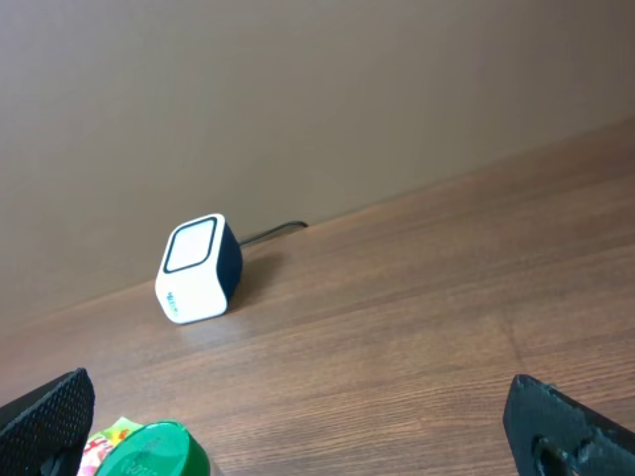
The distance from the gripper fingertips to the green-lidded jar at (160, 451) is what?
Roughly 7.3 inches.
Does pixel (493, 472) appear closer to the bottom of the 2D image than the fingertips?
Yes.
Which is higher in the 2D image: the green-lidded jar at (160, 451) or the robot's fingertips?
The robot's fingertips.
